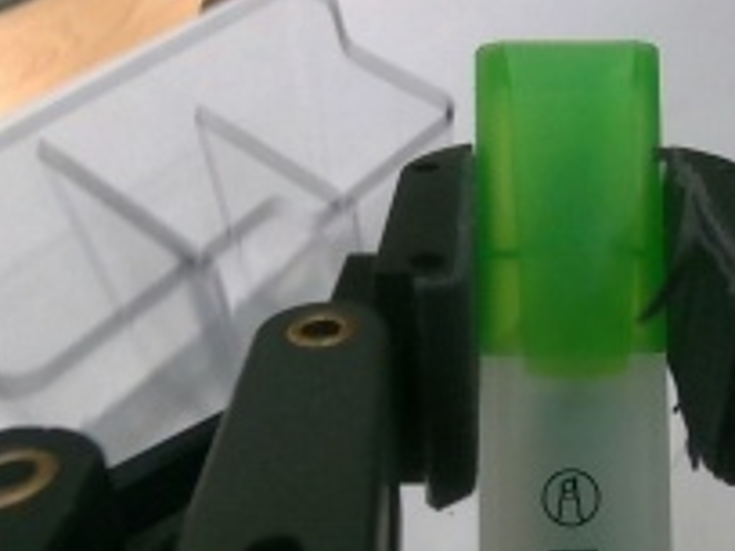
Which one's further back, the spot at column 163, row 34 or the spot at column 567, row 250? The more distant is the spot at column 163, row 34.
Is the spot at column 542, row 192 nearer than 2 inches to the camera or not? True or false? False.
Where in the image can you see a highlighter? column 571, row 397
